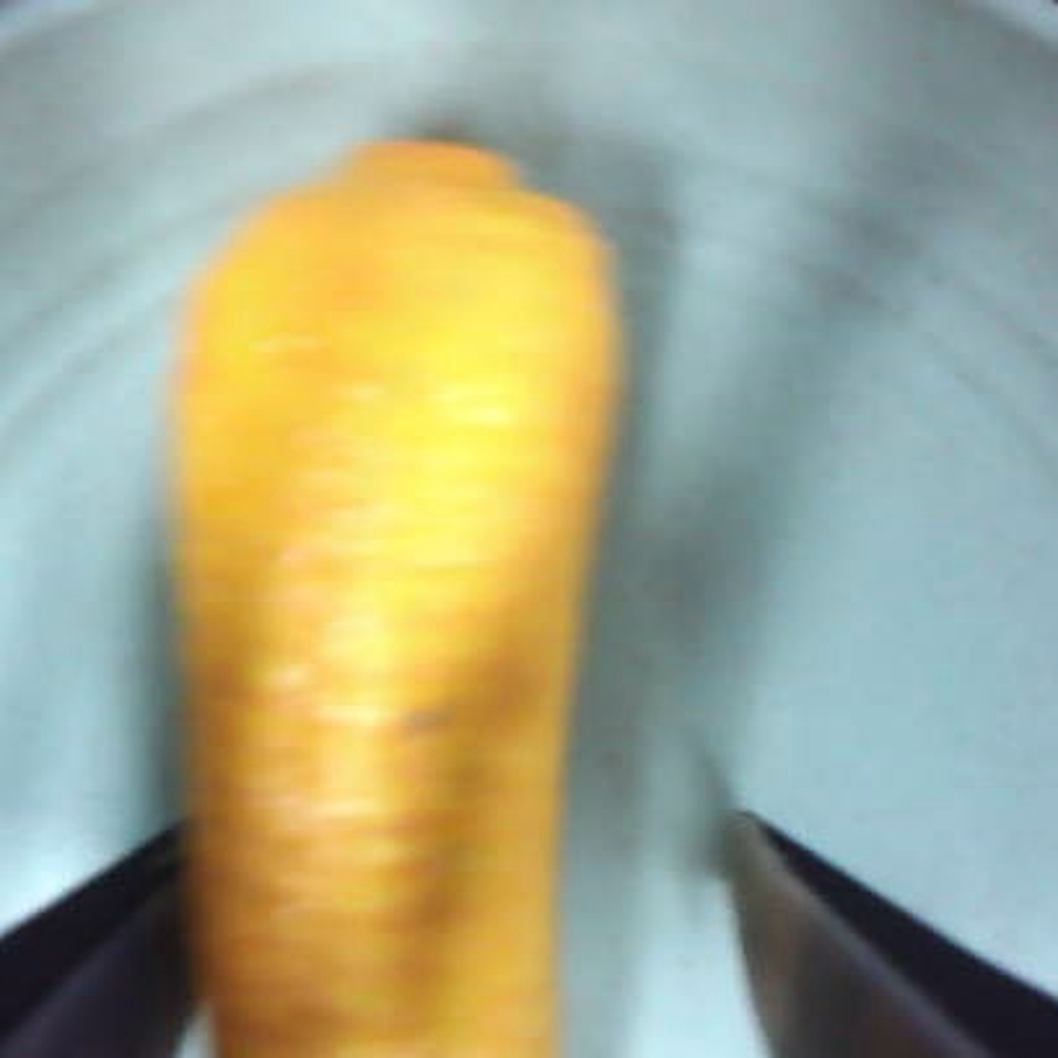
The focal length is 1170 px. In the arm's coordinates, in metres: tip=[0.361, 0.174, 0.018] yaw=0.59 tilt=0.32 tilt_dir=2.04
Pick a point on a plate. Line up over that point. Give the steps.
Plate: pixel (942, 584)
Spot straight below the gripper: (476, 844)
Gap right in the picture ≈ 0.053 m
Gap up in the picture ≈ 0.031 m
Picture right, in the arm's axes = (cos(yaw), sin(yaw)) = (cos(0.59), sin(0.59)) = (0.831, 0.556)
Picture up, in the arm's axes = (-sin(yaw), cos(yaw)) = (-0.556, 0.831)
Move = gap right × picture right + gap up × picture up = 0.053 × (0.831, 0.556) + 0.031 × (-0.556, 0.831) = (0.027, 0.055) m
Target = tip + move = (0.361, 0.174) + (0.027, 0.055) = (0.388, 0.229) m
Distance to move = √(0.027² + 0.055²) = 0.061 m
Lined up before the move (within 0.02 m)? 0.061 ≥ 0.02, so no
